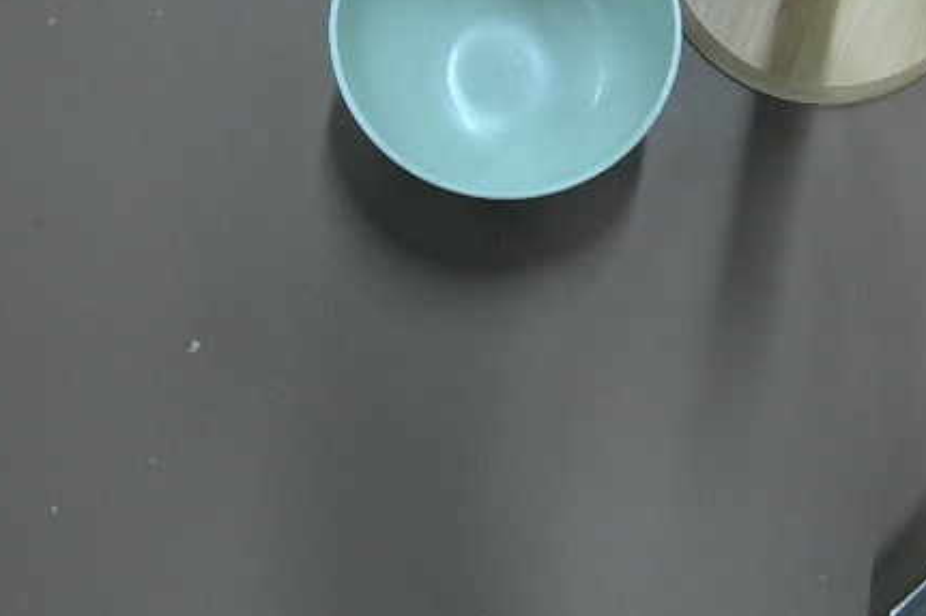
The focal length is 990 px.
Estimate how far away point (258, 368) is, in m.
0.41
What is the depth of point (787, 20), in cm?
42.9
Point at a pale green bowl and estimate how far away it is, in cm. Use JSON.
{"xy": [505, 22], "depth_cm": 42.7}
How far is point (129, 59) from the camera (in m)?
0.43
